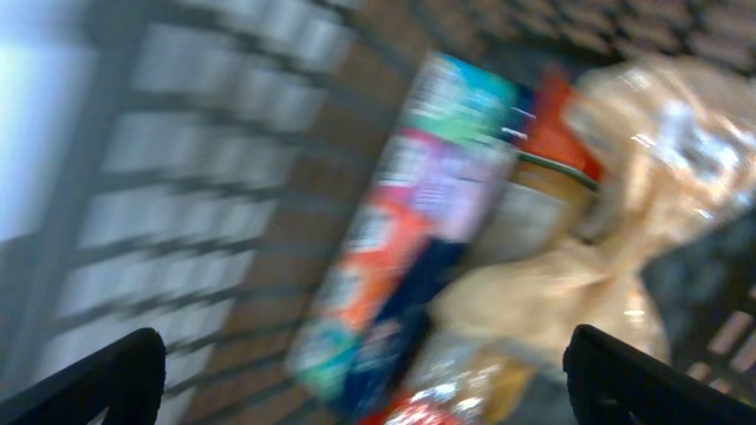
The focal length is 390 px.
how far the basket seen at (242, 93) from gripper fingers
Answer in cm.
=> around 14.8 cm
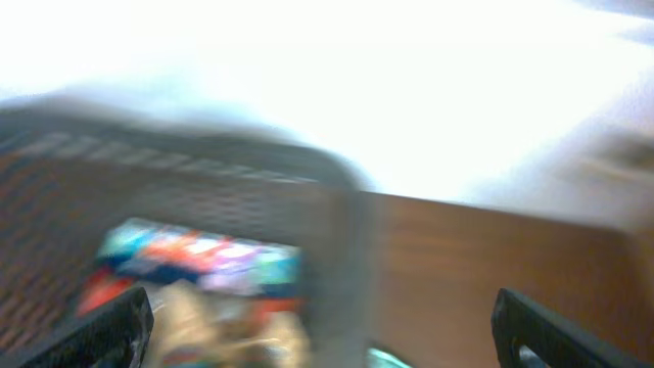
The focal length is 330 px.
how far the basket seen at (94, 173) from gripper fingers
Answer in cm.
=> around 42.9 cm
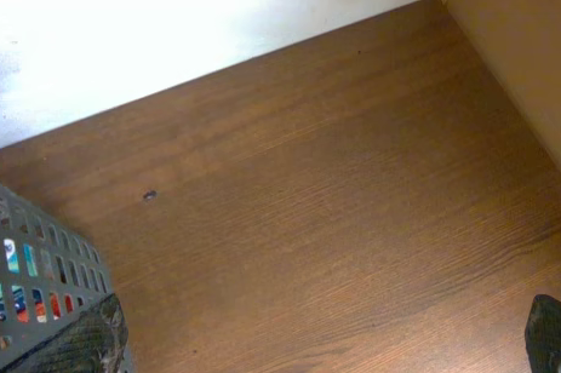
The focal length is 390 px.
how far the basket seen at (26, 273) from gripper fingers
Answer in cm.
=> around 28.6 cm
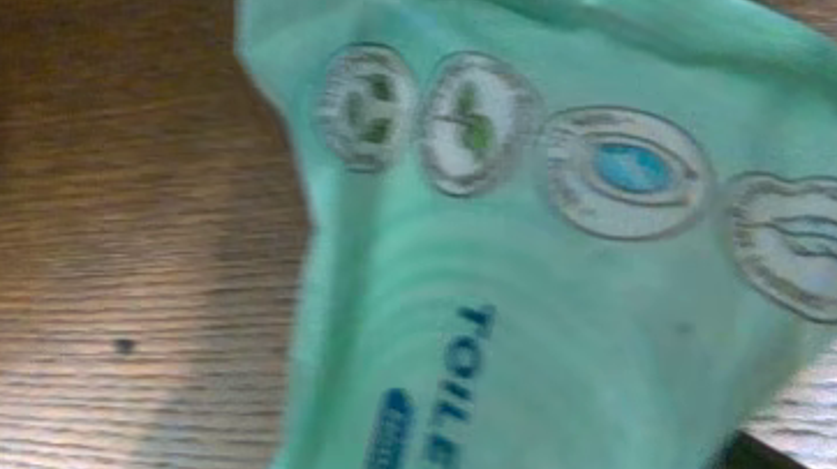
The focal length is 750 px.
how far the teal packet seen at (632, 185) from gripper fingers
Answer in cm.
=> around 5.3 cm
